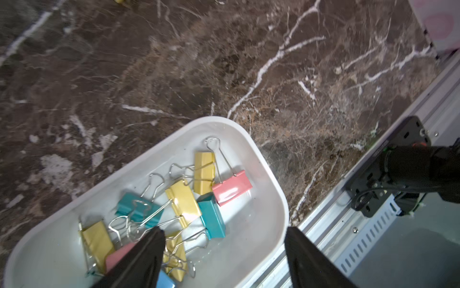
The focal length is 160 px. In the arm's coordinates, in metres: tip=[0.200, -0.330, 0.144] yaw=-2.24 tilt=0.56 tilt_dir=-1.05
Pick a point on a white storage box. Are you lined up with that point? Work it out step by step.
White storage box: pixel (45, 263)
Where the gripper would land: (204, 190)
Offset right in the picture ~ -0.153 m
Offset up in the picture ~ -0.052 m
Picture right, in the arm's axes = (cos(yaw), sin(yaw)) = (cos(-2.24), sin(-2.24)) = (-0.620, -0.784)
Picture up, in the arm's axes = (-sin(yaw), cos(yaw)) = (0.784, -0.620)
Move = offset right * picture right + offset up * picture up = -0.153 * (-0.620, -0.784) + (-0.052) * (0.784, -0.620) = (0.054, 0.152) m
New position = tip + move = (0.200, -0.330) + (0.054, 0.152) = (0.254, -0.178) m
Length of the move = sqrt(0.054**2 + 0.152**2) = 0.161 m
Lined up (within 0.02 m)? 0.161 >= 0.02, so no
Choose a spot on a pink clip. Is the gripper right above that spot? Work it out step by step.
Pink clip: pixel (235, 186)
Where the gripper would land: (204, 190)
Offset right in the picture ~ 0.041 m
Offset up in the picture ~ 0.003 m
Picture right, in the arm's axes = (cos(yaw), sin(yaw)) = (cos(-2.24), sin(-2.24)) = (-0.620, -0.784)
Picture up, in the arm's axes = (-sin(yaw), cos(yaw)) = (0.784, -0.620)
Move = offset right * picture right + offset up * picture up = 0.041 * (-0.620, -0.784) + 0.003 * (0.784, -0.620) = (-0.023, -0.034) m
New position = tip + move = (0.200, -0.330) + (-0.023, -0.034) = (0.177, -0.364) m
Length of the move = sqrt((-0.023)**2 + (-0.034)**2) = 0.041 m
Lined up (within 0.02 m)? 0.041 >= 0.02, so no
